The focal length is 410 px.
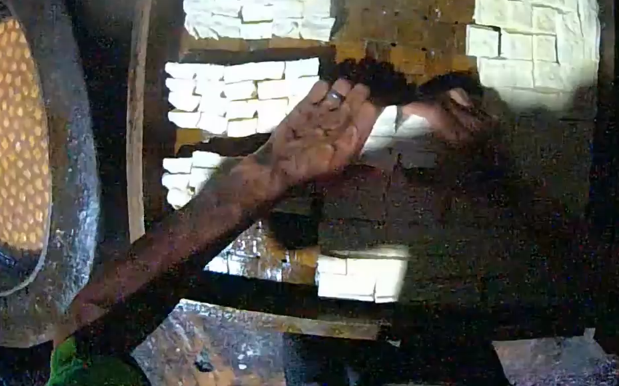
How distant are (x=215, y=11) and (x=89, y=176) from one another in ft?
1.47

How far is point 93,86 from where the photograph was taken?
0.68 metres

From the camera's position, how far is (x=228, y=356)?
1.50 meters

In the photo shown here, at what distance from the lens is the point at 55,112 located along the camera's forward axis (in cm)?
70.1

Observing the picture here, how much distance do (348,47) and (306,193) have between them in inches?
6.86

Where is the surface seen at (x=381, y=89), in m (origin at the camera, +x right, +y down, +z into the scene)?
(0.083, -0.120, 0.463)

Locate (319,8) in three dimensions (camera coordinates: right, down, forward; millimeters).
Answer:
(9, -204, 423)

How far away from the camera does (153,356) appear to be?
1.56 meters

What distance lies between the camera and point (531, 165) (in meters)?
0.42

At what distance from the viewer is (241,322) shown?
1447 mm

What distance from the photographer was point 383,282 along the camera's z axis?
48.8cm

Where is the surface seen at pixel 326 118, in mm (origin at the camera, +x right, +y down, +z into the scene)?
(17, -75, 408)

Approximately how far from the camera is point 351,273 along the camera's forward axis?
492 millimetres

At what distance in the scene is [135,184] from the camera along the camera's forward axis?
467mm
